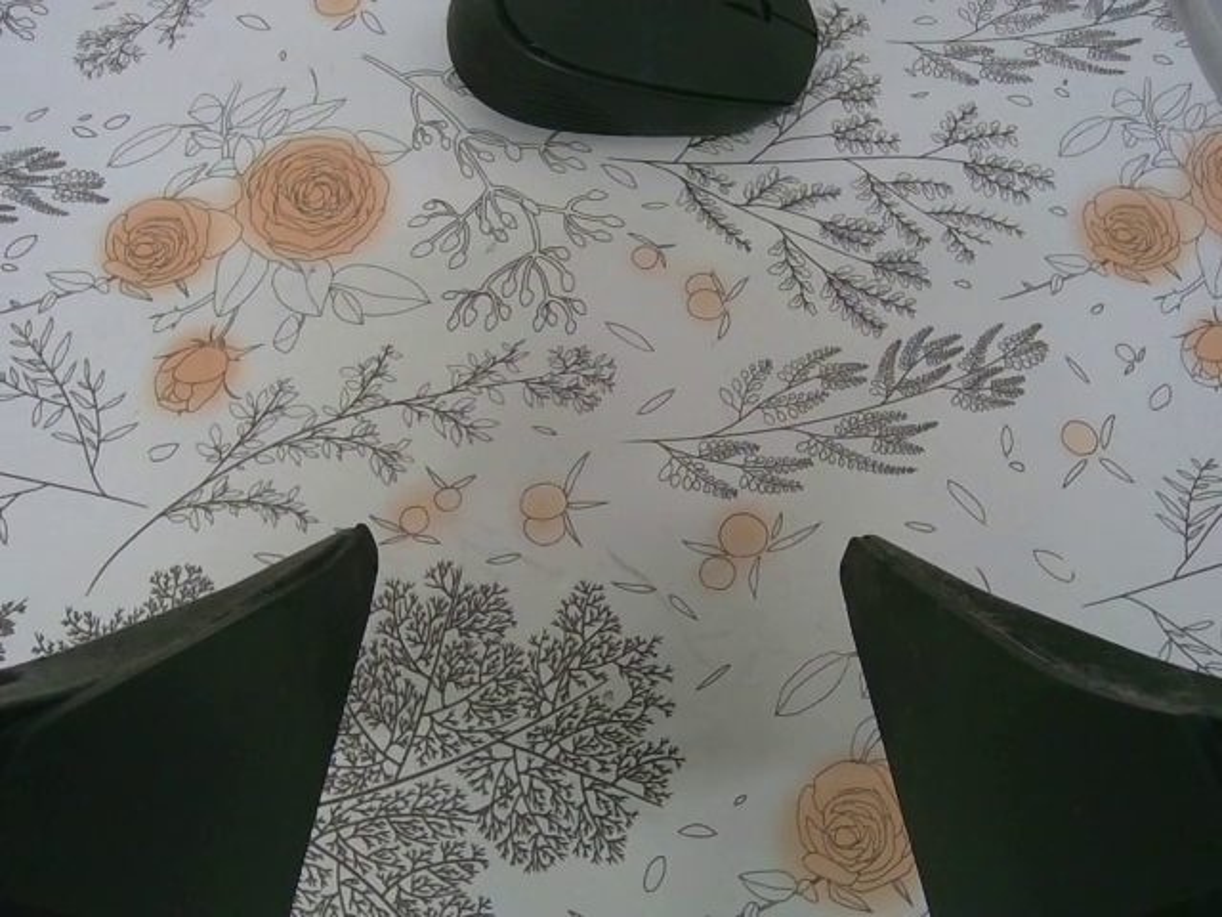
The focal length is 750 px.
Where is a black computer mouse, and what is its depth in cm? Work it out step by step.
Pixel: (646, 67)
Endpoints: (455, 67), (812, 67)
Size in the image = 812 - 455 = 357 px
Physical size ≈ 9.4 cm
Depth = focal length * physical size / size in the image = 750 * 9.4 / 357 = 19.7 cm
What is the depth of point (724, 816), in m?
0.16
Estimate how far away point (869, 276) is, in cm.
19.8
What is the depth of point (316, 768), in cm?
12.3
